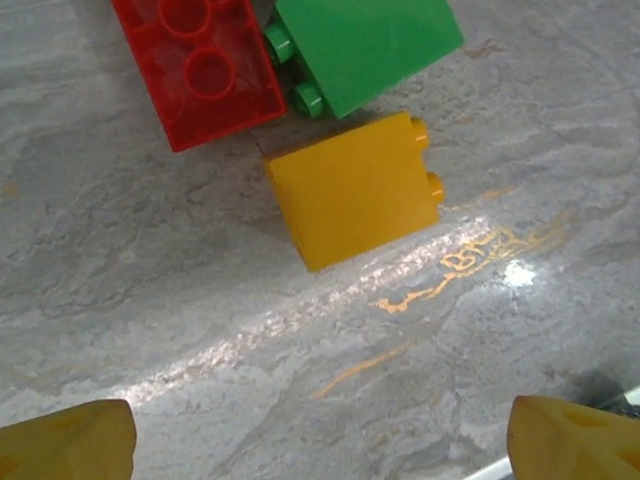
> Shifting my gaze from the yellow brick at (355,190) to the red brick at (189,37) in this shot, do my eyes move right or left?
Left
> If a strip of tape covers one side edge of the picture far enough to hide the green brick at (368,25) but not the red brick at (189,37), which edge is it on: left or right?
Right
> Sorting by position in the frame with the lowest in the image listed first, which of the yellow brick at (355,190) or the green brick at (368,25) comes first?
The yellow brick
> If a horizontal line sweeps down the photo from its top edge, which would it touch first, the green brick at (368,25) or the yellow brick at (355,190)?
The green brick
